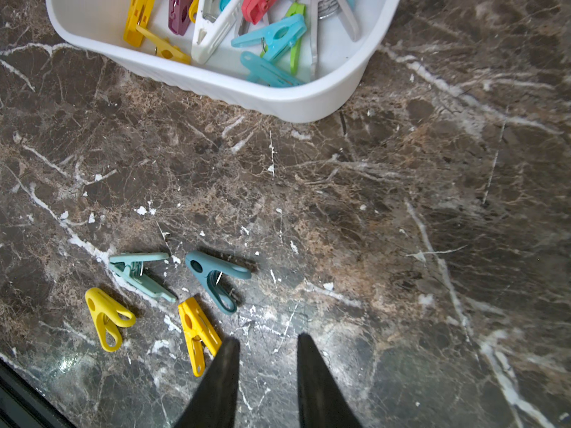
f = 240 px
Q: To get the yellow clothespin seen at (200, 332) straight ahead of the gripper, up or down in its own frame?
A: The gripper should go down.
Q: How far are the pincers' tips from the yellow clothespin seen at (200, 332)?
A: Around 11.3 cm, I'd say.
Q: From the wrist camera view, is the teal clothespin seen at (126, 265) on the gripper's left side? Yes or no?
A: yes
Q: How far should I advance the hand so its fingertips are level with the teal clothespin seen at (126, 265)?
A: Something like 10.6 cm.
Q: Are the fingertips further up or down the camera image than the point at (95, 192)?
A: The fingertips are further down in the camera image.
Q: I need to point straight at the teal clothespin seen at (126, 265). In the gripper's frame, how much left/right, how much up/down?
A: You'd move 12.5 cm left and 4.5 cm down.
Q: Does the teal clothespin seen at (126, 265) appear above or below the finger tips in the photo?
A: In the photo, the teal clothespin seen at (126, 265) is above the finger tips.
